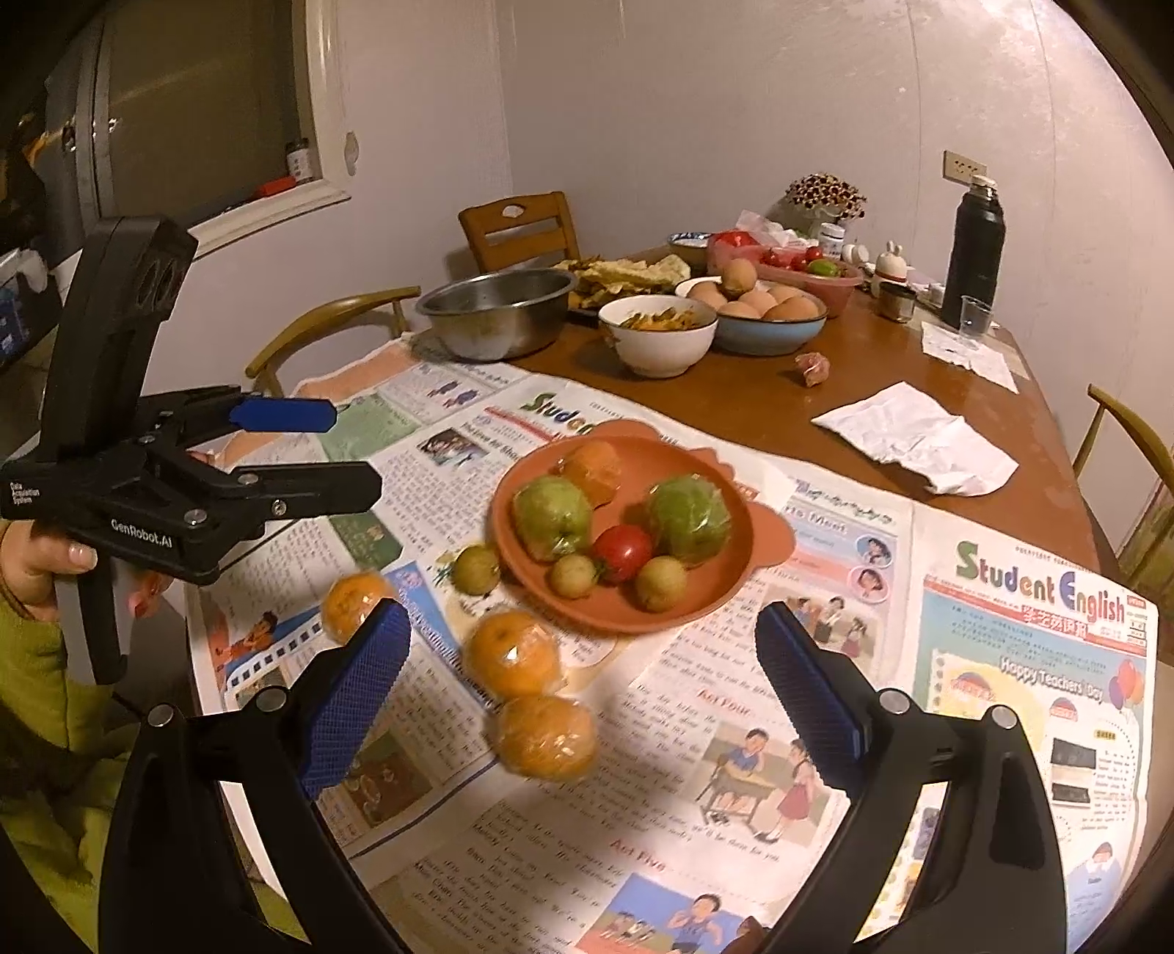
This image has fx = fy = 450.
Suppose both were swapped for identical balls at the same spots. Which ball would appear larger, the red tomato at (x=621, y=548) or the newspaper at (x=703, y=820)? the newspaper
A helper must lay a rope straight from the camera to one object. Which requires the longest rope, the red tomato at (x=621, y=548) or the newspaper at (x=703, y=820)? the red tomato
